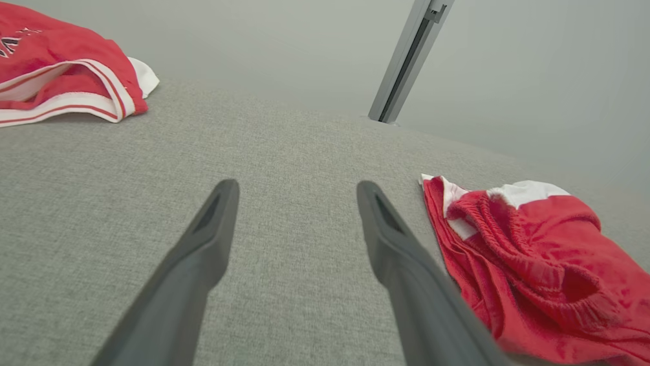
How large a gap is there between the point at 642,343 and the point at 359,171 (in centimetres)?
22.1

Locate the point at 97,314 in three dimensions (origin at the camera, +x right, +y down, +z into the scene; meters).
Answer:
(-0.111, 0.065, 0.150)

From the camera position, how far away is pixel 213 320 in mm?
163

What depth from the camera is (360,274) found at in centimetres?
20.9

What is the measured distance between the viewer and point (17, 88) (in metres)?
0.239

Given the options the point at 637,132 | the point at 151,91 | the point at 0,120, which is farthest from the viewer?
the point at 637,132

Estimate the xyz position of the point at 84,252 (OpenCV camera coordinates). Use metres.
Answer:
(-0.134, 0.039, 0.169)

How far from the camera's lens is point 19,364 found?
0.126m

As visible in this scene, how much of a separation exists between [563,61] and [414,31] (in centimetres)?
33.4

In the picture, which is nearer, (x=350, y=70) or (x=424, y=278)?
(x=424, y=278)

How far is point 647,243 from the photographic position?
14.19 inches

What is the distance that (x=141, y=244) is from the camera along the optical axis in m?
0.182

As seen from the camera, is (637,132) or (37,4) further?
(637,132)

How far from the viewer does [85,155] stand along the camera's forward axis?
0.224m

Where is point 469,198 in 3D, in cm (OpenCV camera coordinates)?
(11.5, 1.2, 25.7)

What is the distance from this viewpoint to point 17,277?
0.491 feet

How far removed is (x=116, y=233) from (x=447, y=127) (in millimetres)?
739

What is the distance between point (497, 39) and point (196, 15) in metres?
0.608

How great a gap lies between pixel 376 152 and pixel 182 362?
0.994ft

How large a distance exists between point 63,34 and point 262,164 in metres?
0.241

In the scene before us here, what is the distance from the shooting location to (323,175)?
0.281 meters

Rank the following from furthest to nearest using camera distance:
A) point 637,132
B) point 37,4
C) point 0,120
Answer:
point 637,132, point 37,4, point 0,120
